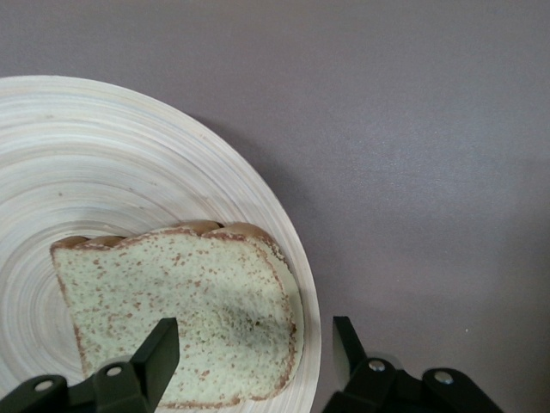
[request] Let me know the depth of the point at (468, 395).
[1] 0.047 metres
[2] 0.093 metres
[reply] [2] 0.093 metres
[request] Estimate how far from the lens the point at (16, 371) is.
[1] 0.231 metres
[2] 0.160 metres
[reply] [1] 0.231 metres
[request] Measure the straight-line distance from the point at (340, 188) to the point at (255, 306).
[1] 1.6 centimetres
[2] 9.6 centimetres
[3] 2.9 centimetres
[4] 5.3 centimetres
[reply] [2] 9.6 centimetres
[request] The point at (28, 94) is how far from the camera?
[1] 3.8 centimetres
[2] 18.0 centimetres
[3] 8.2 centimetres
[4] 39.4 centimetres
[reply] [2] 18.0 centimetres
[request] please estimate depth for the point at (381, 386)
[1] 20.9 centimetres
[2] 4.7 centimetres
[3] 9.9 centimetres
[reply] [3] 9.9 centimetres
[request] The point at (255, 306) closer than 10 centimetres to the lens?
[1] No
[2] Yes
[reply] [1] No
